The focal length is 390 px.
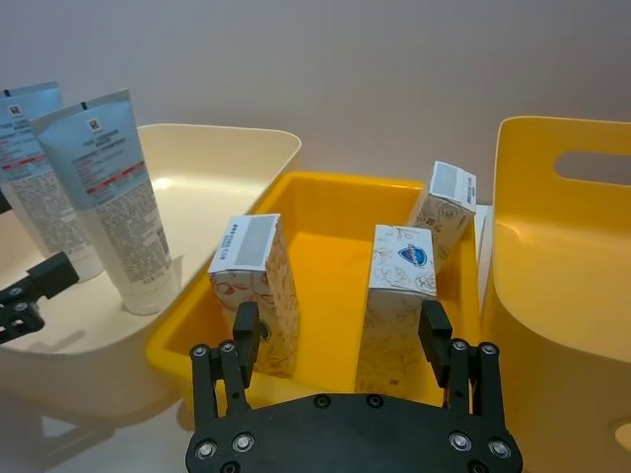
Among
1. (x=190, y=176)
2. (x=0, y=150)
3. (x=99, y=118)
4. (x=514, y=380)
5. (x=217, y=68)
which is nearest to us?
(x=514, y=380)

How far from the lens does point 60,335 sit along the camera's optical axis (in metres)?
0.321

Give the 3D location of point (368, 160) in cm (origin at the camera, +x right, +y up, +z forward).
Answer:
(6.4, 9.6, 48.6)

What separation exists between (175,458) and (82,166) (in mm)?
197

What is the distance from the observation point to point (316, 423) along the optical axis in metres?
0.110

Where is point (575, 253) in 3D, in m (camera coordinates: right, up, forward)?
(0.261, -0.018, 0.388)

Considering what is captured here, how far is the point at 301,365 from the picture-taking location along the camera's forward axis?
283 mm

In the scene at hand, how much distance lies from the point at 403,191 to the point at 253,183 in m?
0.225

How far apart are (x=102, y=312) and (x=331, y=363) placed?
0.210 meters

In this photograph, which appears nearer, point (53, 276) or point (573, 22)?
point (53, 276)

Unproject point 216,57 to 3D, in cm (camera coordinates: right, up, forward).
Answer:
(-12.3, 21.8, 46.8)

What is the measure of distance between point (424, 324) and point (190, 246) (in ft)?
1.016

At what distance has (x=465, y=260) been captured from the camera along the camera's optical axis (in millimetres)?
268

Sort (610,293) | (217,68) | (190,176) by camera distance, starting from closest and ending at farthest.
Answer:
(610,293)
(217,68)
(190,176)

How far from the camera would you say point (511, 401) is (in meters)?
0.189

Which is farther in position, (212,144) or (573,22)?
(212,144)

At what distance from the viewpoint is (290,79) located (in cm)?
45.7

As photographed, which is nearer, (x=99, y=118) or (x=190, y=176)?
(x=99, y=118)

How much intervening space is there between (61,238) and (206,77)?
265mm

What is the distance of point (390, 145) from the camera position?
1.530ft

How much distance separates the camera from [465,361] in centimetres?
14.5

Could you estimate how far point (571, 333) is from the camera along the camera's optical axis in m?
0.311

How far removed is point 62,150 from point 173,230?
8.22 inches
